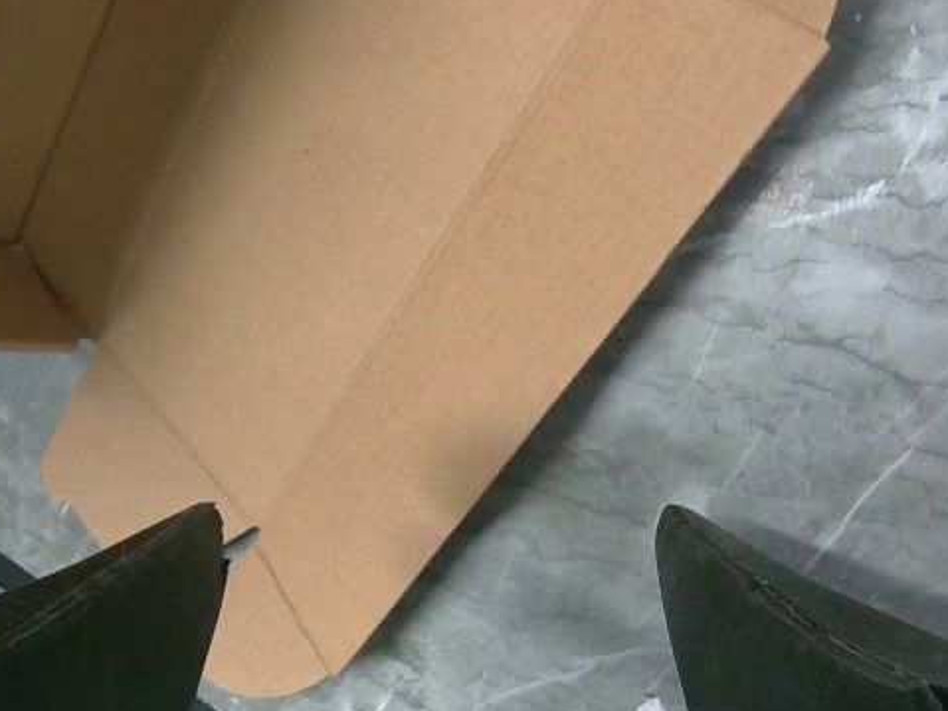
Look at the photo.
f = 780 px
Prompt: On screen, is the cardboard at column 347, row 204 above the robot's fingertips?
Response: Yes.

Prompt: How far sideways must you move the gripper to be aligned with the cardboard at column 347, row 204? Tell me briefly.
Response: Estimate: 2.6 cm to the left.

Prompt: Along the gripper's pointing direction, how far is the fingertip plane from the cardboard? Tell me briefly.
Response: Approximately 9.2 cm.

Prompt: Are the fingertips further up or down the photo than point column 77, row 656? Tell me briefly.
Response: The fingertips are further up in the photo.

